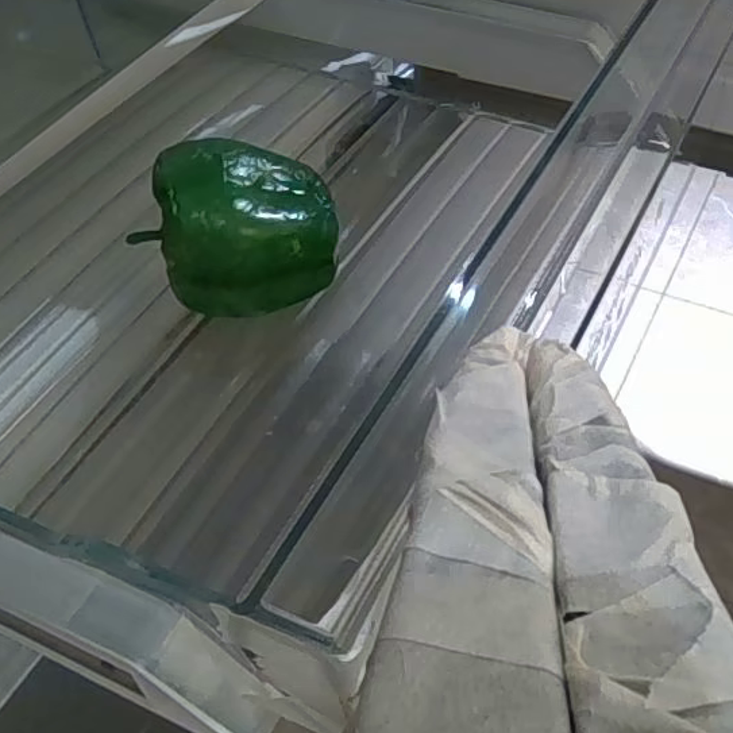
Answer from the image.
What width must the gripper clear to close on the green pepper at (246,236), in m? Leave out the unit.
0.08
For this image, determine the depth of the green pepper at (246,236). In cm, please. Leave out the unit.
39
